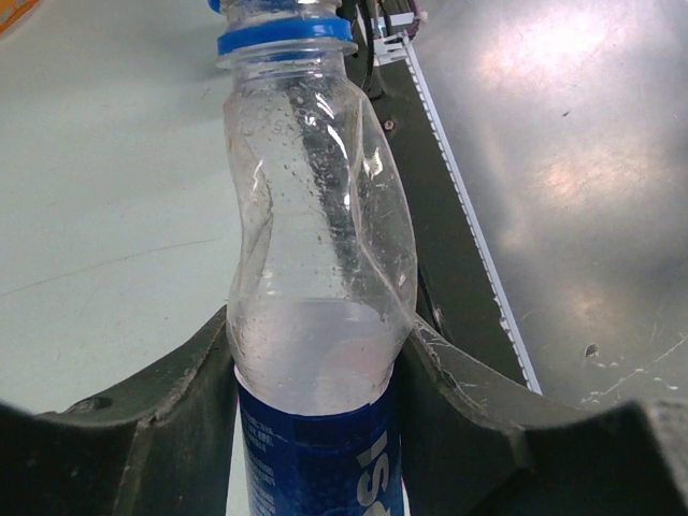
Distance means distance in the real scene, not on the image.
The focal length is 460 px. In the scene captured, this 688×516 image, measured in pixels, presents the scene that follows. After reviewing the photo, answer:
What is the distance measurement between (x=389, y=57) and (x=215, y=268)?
10.77 inches

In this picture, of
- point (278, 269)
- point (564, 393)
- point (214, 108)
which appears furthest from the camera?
point (214, 108)

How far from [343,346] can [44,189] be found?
411 millimetres

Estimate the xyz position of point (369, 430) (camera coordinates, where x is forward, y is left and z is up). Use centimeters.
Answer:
(10.3, -0.6, -3.9)

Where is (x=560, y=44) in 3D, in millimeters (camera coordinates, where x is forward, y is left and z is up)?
(500, -232, 229)

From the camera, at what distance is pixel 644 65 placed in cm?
50.3

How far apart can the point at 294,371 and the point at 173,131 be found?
0.390m

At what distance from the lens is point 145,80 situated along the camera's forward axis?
0.439m

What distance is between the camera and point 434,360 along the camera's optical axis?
9.7cm

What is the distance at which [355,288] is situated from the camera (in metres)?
0.097

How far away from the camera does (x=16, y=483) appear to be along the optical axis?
42 mm

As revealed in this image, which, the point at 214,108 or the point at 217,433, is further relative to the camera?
the point at 214,108

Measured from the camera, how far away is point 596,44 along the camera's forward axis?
0.505m

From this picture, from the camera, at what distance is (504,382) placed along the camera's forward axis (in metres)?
0.087

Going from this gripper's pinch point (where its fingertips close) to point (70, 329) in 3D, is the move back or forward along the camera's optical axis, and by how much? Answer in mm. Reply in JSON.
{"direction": "forward", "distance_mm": 221}

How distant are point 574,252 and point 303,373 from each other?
0.405 m

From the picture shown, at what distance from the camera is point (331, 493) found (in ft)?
0.338

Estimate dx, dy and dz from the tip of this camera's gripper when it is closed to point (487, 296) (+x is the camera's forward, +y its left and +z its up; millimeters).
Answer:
(263, -134, -16)

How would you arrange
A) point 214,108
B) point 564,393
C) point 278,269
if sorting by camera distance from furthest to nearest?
point 214,108, point 564,393, point 278,269

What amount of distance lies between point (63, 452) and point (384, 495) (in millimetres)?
85

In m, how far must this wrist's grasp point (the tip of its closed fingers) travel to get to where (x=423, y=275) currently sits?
0.273

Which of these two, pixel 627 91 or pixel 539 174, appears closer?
pixel 539 174

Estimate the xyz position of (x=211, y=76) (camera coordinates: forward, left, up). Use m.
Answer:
(0.448, 0.130, 0.177)

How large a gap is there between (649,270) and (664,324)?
5.0 centimetres

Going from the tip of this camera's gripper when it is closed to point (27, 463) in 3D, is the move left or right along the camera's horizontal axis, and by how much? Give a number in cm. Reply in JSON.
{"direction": "left", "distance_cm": 2.3}

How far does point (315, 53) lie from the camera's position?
0.097 m

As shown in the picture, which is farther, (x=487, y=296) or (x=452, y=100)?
(x=452, y=100)
